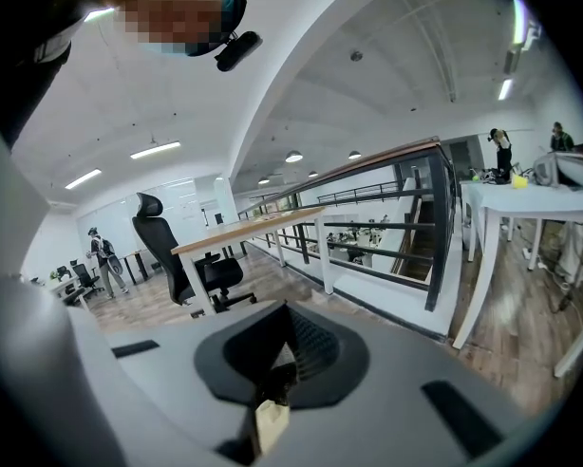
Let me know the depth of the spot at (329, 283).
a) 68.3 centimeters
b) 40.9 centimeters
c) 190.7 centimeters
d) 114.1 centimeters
d
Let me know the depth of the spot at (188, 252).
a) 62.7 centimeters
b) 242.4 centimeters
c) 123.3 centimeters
a
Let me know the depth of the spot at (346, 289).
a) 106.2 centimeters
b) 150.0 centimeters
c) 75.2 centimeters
a
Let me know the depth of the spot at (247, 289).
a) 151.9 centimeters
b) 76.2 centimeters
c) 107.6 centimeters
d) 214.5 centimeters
a
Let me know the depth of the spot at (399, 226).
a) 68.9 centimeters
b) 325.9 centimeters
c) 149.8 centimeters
a
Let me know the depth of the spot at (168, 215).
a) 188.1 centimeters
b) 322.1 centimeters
b
